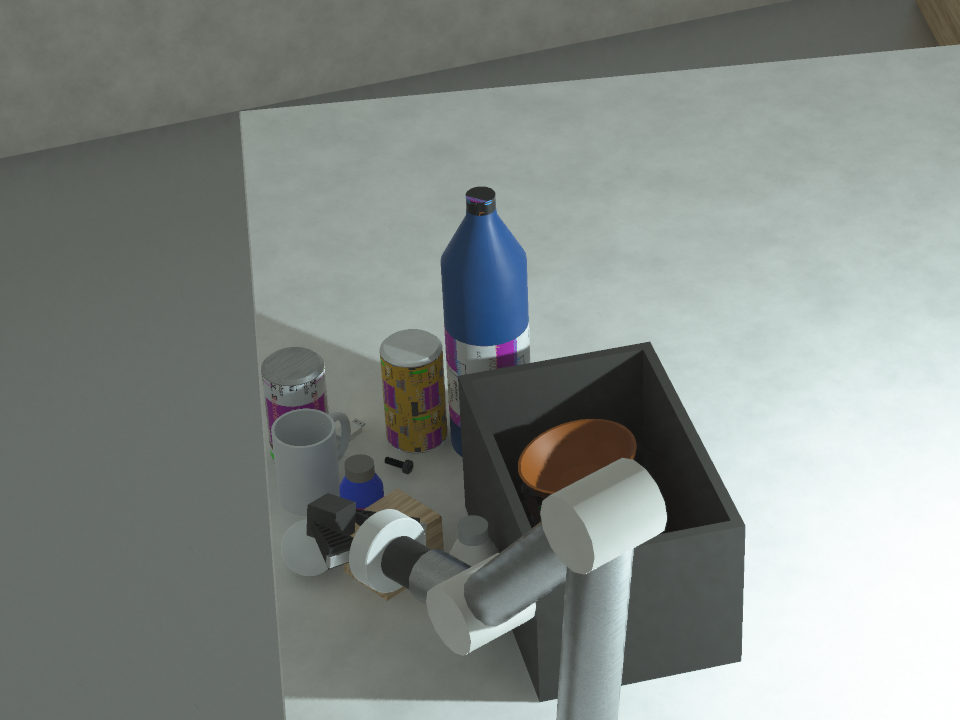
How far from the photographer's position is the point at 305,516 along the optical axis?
8.556ft

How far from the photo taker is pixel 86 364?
4297 millimetres

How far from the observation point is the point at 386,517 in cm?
234.3

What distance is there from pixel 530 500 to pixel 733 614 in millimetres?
259

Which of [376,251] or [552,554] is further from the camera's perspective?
[376,251]

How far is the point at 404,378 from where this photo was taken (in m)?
2.621

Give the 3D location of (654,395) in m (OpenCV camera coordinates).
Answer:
(0.175, 0.036, 2.520)

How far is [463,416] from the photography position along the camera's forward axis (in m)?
2.519

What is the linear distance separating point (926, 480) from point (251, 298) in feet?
6.664

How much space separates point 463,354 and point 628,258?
0.439 meters

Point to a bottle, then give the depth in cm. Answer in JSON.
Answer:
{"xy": [482, 299], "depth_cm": 253.8}

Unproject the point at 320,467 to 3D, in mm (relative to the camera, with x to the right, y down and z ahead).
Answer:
(-163, 110, 2576)

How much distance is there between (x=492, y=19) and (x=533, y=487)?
271.5 cm

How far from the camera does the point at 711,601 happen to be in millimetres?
2352

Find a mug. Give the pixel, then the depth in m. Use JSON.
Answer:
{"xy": [308, 456], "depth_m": 2.562}

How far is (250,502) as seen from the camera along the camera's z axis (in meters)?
3.981

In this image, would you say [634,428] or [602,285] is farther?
[602,285]

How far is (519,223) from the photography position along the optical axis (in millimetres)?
3036

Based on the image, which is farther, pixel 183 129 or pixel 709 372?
pixel 183 129
